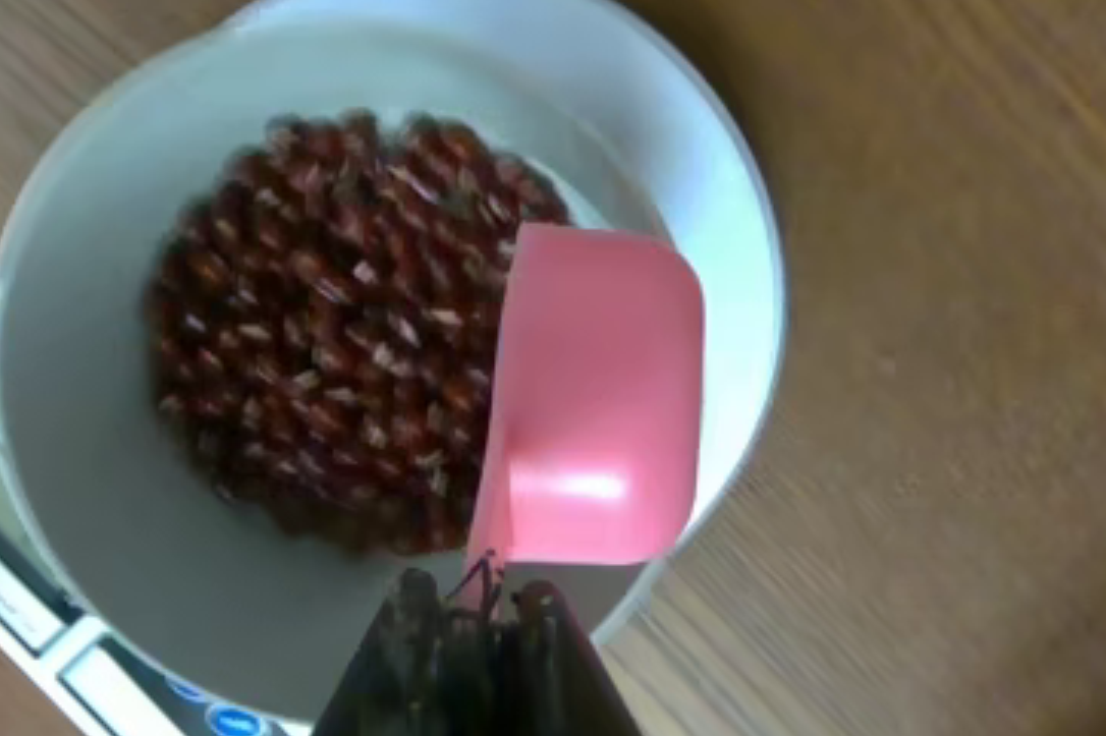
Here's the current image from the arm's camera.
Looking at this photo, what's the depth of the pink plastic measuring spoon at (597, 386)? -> Around 11 cm
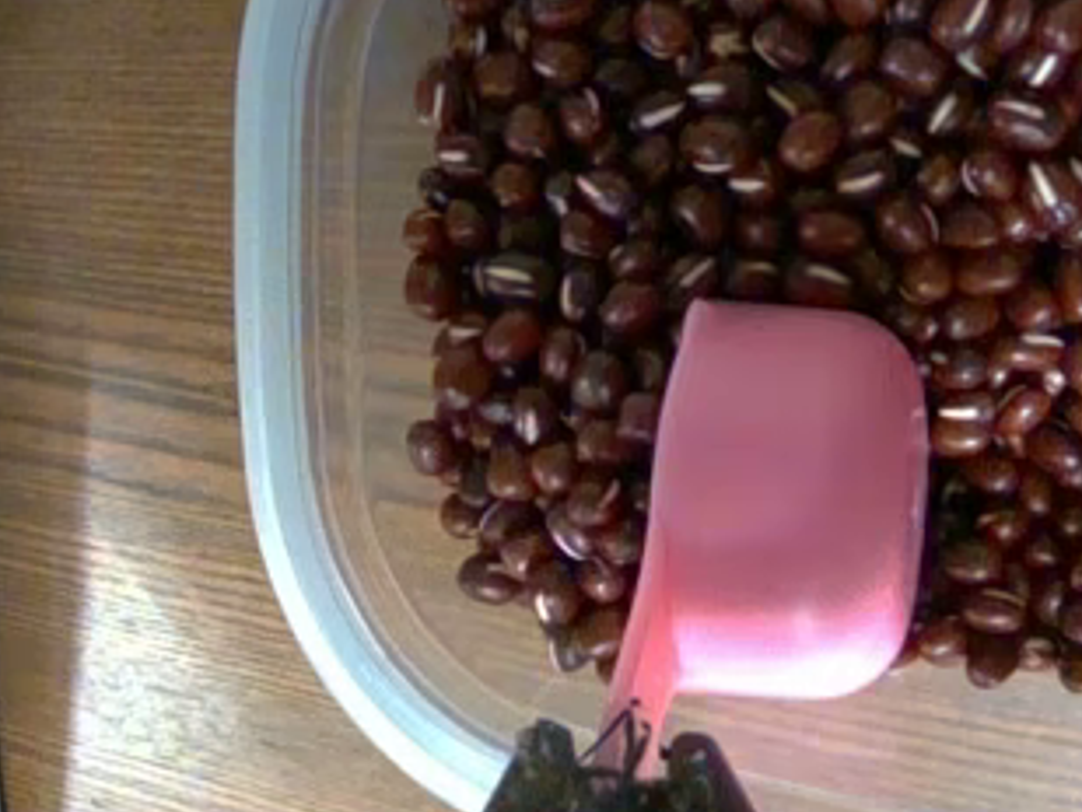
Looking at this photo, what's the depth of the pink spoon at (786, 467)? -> Around 11 cm
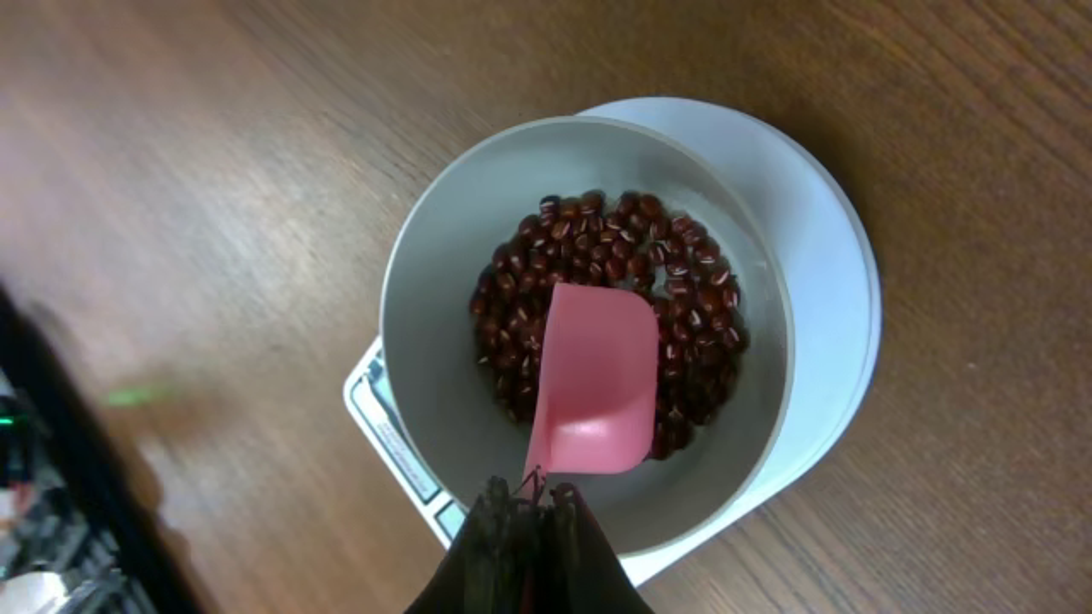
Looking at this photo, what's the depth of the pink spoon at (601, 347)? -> Around 11 cm
